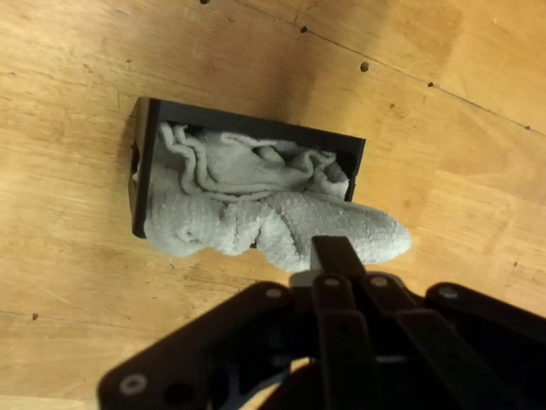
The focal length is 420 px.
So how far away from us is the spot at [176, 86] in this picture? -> 345 millimeters
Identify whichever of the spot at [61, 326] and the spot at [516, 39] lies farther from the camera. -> the spot at [516, 39]
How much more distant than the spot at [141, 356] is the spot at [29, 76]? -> 216 millimeters
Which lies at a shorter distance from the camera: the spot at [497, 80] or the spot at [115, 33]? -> the spot at [115, 33]
